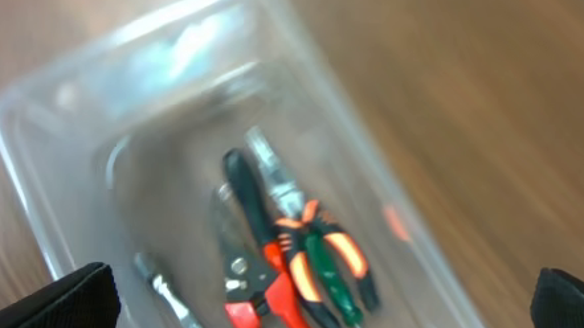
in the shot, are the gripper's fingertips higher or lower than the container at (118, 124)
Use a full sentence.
The gripper's fingertips are lower in the shot.
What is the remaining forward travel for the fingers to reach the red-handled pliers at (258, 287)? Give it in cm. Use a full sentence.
Projected onto the approach axis, the distance from the fingertips to the red-handled pliers at (258, 287) comes to 16.2 cm.
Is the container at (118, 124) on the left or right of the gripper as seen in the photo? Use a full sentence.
Measured against the claw, the container at (118, 124) lies left.
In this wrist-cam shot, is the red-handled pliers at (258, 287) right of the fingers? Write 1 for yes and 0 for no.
0
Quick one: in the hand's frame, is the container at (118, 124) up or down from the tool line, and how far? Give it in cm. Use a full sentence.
The up/down offset of the container at (118, 124) from the tool axis, in the gripper's own frame, is 6.9 cm down.
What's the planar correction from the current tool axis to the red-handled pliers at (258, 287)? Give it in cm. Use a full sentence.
The alignment correction needed for the red-handled pliers at (258, 287) in the tool frame is 4.8 cm left and 16.2 cm down.
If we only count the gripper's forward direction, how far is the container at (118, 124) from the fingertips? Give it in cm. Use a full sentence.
In the pointing direction, the distance still to close between the jaws and the container at (118, 124) is 24.2 cm.
